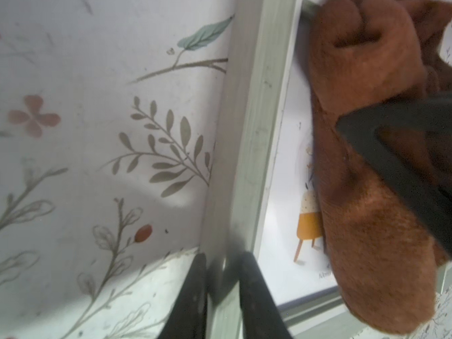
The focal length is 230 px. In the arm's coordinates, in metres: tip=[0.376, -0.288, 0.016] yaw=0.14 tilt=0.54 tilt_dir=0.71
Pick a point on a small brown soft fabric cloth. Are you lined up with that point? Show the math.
Small brown soft fabric cloth: at (377, 31)
Going straight down, the gripper lands at: (218, 247)
Error right in the picture ≈ 0.056 m
Error up in the picture ≈ 0.089 m
Picture right, in the arm's axes = (cos(yaw), sin(yaw)) = (cos(0.14), sin(0.14)) = (0.990, 0.140)
Picture up, in the arm's axes = (-sin(yaw), cos(yaw)) = (-0.140, 0.990)
Move = error right × picture right + error up × picture up = 0.056 × (0.990, 0.140) + 0.089 × (-0.140, 0.990) = (0.043, 0.096) m
New position = tip + move = (0.376, -0.288) + (0.043, 0.096) = (0.419, -0.192) m
Distance to move = √(0.043² + 0.096²) = 0.105 m
Lined up (within 0.02 m)? 0.105 ≥ 0.02, so no
